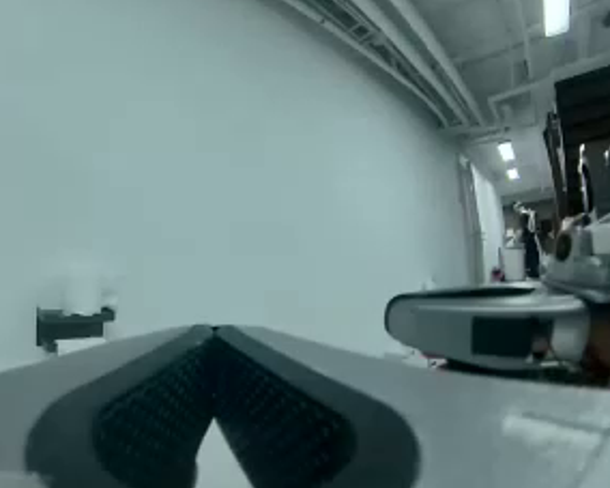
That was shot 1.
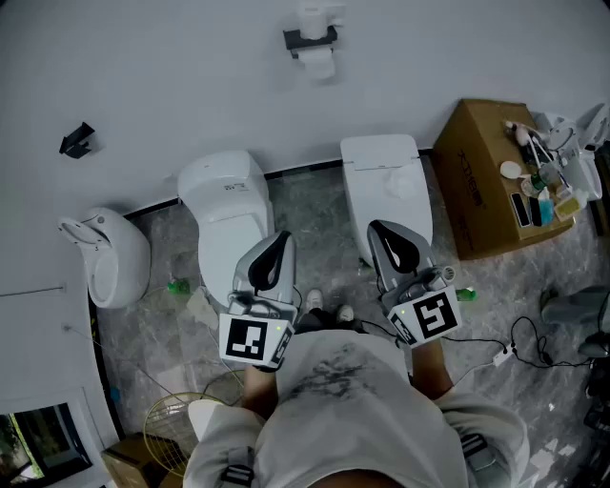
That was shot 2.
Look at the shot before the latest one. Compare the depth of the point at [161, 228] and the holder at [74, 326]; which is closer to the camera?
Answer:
holder at [74, 326]
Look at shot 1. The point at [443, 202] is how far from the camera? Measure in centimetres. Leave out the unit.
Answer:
320
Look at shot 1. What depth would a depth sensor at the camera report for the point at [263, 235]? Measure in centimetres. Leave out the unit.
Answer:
120
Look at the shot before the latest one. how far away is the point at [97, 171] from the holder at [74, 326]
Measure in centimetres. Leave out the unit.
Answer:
40
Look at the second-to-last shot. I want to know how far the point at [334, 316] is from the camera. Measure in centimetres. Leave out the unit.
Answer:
155
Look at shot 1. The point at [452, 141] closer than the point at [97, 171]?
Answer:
No.
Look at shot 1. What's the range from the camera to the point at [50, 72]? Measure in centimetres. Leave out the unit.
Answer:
58
